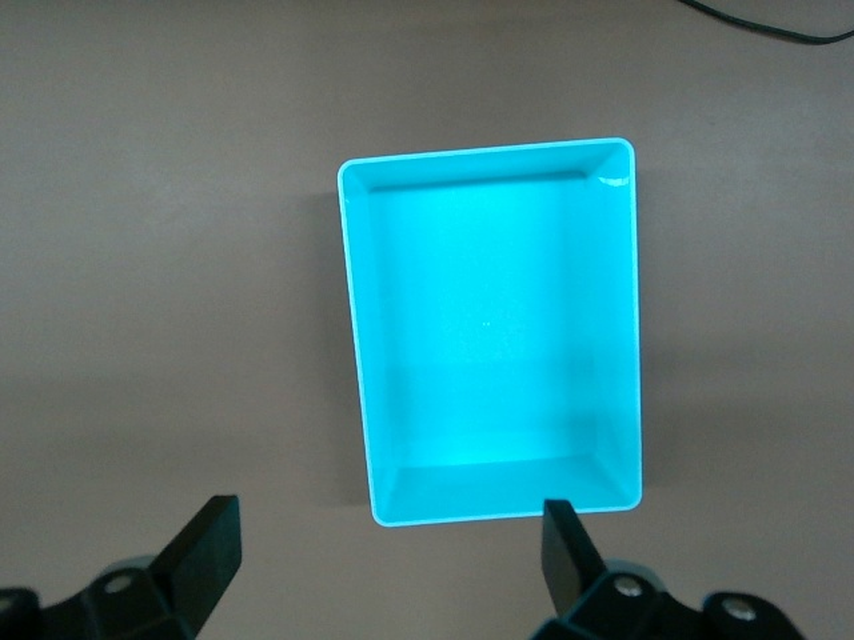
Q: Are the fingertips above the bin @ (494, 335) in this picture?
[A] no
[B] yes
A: [A] no
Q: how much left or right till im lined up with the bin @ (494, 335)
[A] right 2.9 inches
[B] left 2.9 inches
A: [A] right 2.9 inches
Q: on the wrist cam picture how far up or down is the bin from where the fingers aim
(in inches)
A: up 0.4 inches
